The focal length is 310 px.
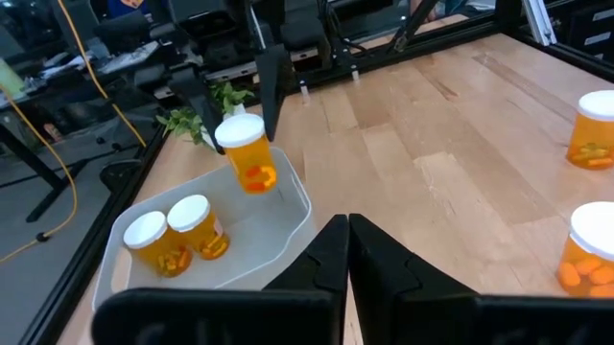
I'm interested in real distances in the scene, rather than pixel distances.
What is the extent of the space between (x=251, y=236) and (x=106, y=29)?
204.7 centimetres

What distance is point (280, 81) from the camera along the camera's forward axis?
289mm

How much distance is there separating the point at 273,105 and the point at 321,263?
0.232 meters

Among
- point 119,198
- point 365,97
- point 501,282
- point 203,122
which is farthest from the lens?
point 365,97

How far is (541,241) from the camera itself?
0.879ft

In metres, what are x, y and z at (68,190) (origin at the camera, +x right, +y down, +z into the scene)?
(-1.875, 0.111, 2.388)

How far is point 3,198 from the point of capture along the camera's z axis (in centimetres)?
255.5

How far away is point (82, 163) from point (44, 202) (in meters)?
0.460

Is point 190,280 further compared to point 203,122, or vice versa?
point 190,280

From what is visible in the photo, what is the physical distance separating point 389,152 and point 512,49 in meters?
0.341

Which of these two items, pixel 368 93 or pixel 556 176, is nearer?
pixel 556 176

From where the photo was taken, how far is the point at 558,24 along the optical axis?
0.593m

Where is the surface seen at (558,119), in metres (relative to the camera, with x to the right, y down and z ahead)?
(0.306, -0.070, 0.378)

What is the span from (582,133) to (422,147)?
0.521ft

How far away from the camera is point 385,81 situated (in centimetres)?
57.5

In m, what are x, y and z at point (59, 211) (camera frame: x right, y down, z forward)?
(-1.770, 0.250, 2.167)

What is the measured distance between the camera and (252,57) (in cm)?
30.3

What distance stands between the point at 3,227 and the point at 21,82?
3.747ft

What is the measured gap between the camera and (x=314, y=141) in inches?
19.05

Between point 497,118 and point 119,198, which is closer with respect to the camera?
point 497,118

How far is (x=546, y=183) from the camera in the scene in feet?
1.024

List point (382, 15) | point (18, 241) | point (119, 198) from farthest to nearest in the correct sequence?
1. point (18, 241)
2. point (382, 15)
3. point (119, 198)

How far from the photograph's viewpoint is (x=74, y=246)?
1817mm
